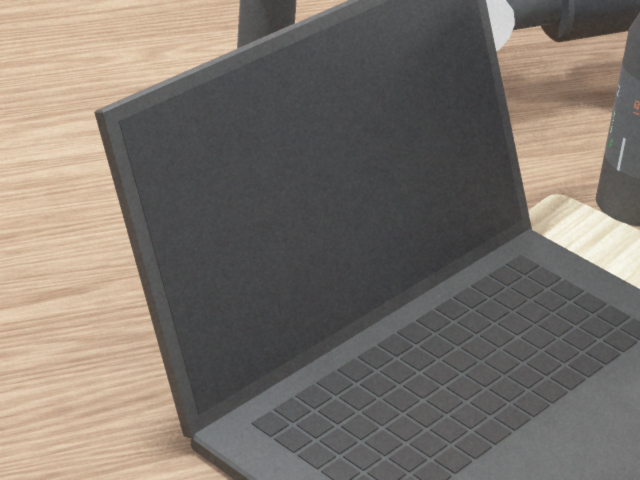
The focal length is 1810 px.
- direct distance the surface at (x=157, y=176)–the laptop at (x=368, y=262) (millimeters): 184
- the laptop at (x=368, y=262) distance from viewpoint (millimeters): 1159
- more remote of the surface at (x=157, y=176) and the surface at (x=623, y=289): surface at (x=623, y=289)
